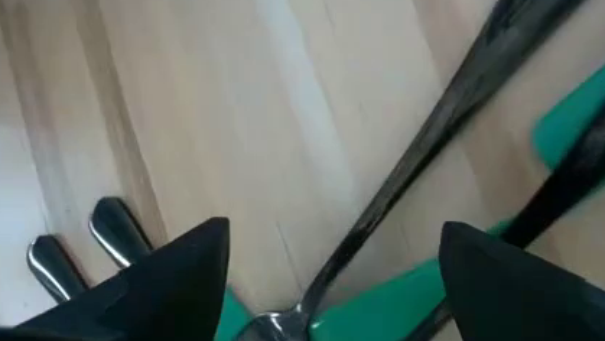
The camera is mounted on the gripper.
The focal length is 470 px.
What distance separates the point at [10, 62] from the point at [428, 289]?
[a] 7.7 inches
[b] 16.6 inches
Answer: [a] 7.7 inches
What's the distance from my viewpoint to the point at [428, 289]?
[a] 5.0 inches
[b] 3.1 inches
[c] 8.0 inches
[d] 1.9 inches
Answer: [a] 5.0 inches
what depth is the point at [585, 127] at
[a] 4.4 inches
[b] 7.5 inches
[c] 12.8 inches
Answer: [a] 4.4 inches
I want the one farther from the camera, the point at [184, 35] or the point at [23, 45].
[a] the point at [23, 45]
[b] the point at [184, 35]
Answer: [a] the point at [23, 45]
